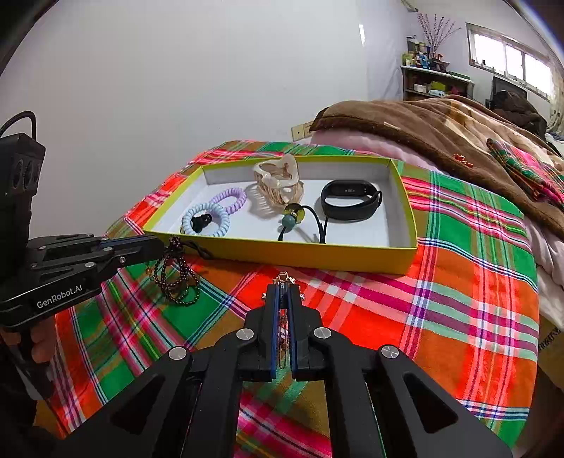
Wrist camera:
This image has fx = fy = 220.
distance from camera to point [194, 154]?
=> Roughly 88.3cm.
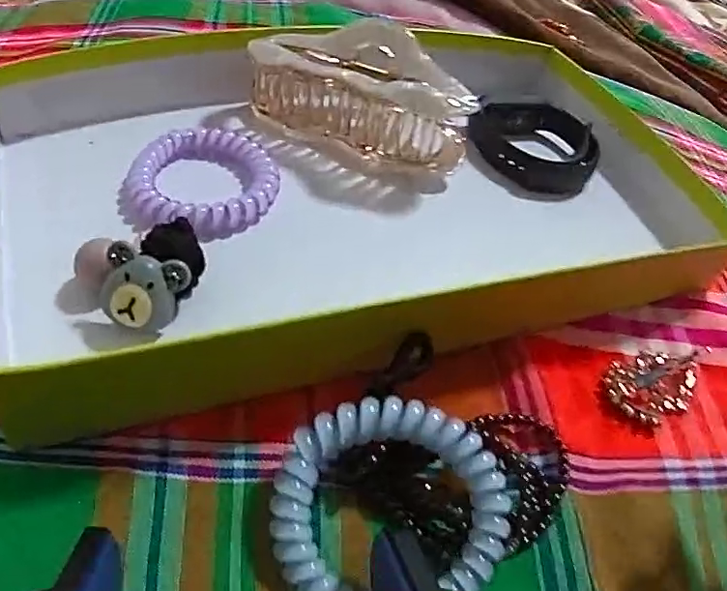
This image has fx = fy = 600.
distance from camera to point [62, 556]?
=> Roughly 10.8cm.
